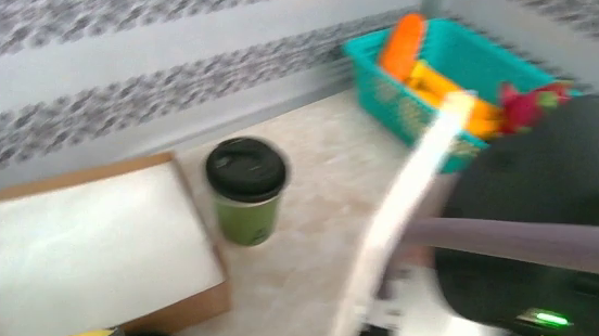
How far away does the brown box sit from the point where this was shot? About 0.414 m.
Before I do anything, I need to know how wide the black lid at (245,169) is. About 0.082 m.
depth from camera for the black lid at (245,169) About 0.430 m.
